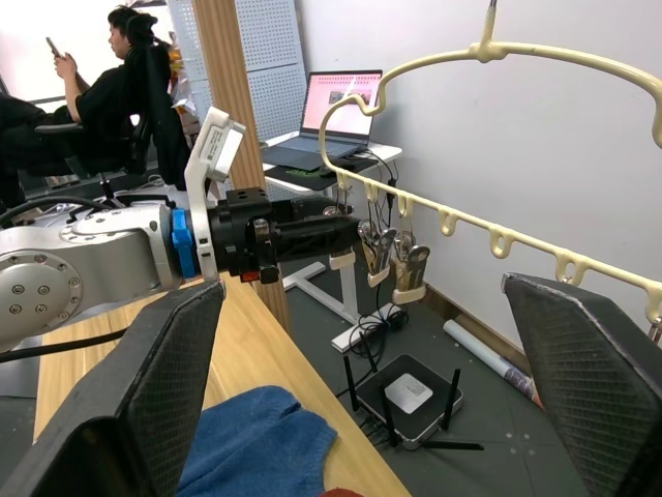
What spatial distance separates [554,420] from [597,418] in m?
0.01

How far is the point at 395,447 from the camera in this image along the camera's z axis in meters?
1.06

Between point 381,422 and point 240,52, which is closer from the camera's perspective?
point 240,52

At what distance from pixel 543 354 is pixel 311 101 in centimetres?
141.4

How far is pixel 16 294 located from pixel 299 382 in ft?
1.02

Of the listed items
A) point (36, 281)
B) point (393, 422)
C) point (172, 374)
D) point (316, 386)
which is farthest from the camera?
point (393, 422)

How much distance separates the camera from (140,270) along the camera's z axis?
0.25 m

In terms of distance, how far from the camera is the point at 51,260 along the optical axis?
21.9 cm

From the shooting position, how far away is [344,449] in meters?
0.39

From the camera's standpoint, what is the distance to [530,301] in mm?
94

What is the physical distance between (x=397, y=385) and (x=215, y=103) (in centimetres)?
95.3

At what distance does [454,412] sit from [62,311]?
111.7 cm

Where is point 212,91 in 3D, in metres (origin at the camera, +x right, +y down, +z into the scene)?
(-0.143, -0.187, 0.478)

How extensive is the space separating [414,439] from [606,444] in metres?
1.08

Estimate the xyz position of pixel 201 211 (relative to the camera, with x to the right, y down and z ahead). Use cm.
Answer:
(-8.6, -2.4, 26.4)

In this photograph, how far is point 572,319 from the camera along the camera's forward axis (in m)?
0.08

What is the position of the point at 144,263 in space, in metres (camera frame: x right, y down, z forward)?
(-0.118, 0.009, 0.253)

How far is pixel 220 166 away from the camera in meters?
0.27

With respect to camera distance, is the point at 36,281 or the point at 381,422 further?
the point at 381,422

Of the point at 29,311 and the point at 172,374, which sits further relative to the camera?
the point at 29,311

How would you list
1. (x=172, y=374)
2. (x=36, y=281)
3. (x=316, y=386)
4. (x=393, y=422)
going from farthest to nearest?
1. (x=393, y=422)
2. (x=316, y=386)
3. (x=36, y=281)
4. (x=172, y=374)

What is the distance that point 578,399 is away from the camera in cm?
7.6

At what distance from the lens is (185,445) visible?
7.7 centimetres
